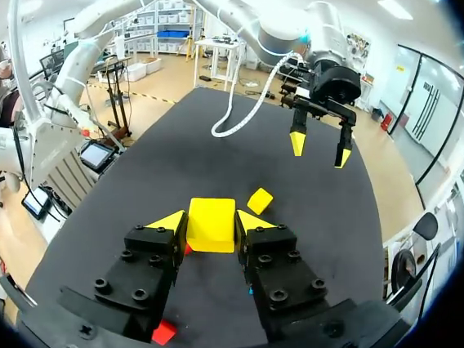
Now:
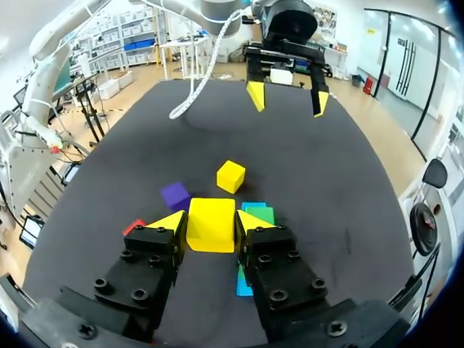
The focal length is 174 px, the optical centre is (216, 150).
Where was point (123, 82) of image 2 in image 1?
[151, 68]
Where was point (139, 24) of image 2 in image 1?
[176, 13]
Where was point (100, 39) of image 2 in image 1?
[136, 21]
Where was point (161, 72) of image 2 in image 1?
[190, 66]
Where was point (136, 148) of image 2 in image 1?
[177, 154]
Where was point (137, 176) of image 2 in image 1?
[178, 182]
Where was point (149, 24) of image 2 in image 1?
[187, 16]
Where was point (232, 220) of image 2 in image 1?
on the gripper
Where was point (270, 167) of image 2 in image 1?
[290, 197]
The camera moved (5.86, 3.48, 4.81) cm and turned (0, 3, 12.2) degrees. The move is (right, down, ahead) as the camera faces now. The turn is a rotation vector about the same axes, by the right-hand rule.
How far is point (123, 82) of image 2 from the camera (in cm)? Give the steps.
In image 1: (151, 68)
Lens distortion: too large to triangulate
Depth by eye ≈ 269.1 cm
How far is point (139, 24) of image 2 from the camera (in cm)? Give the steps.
In image 1: (176, 13)
Lens distortion: too large to triangulate
Depth by eye ≈ 313.9 cm
